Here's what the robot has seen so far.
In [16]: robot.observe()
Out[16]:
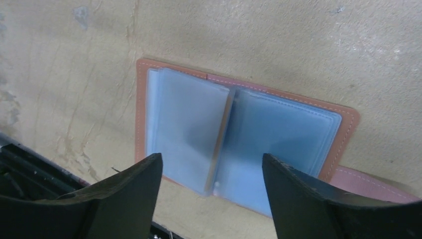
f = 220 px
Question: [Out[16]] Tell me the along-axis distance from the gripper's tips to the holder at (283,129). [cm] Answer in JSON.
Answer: {"value_cm": 1.4}

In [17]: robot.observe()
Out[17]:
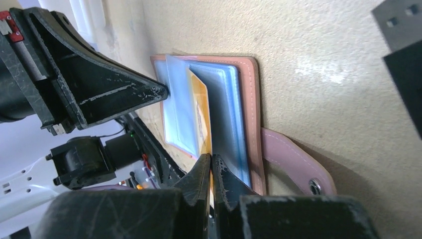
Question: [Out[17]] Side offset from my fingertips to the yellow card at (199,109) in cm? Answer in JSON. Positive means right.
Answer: {"right_cm": -0.9}

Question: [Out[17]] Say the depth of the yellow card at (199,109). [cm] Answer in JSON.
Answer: {"value_cm": 15.6}

